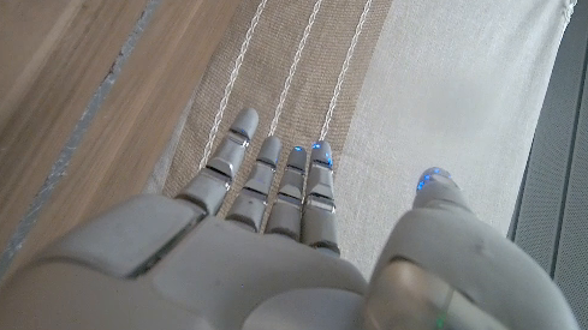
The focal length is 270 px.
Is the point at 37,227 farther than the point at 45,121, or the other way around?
the point at 37,227

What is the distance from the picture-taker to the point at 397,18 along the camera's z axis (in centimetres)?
60.2

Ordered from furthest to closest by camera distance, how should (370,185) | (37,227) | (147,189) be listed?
(370,185)
(147,189)
(37,227)

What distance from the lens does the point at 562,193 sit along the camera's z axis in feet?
3.21

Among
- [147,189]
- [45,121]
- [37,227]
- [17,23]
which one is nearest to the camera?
[17,23]

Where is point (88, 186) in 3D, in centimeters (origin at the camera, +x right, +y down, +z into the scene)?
(-21.5, 2.1, 29.2)

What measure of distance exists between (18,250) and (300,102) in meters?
0.44

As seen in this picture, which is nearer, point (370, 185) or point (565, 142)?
point (370, 185)

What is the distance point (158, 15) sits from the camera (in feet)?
0.96

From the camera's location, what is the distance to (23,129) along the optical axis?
0.612 ft

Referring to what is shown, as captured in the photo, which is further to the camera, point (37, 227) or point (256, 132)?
point (256, 132)

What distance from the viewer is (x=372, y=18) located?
0.59 metres

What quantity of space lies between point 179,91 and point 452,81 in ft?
1.91

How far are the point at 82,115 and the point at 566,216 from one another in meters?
1.42

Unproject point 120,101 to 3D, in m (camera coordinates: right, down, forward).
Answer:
(-0.179, -0.061, 0.290)

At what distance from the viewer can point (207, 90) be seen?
0.53 metres

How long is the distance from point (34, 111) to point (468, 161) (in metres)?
0.71

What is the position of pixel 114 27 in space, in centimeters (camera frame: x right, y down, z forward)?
(-14.8, -10.6, 23.3)

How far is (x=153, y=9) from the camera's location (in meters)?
0.28

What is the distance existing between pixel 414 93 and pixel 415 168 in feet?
0.52

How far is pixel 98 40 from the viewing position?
0.726 ft

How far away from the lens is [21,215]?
8.46 inches

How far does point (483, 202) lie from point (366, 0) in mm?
502
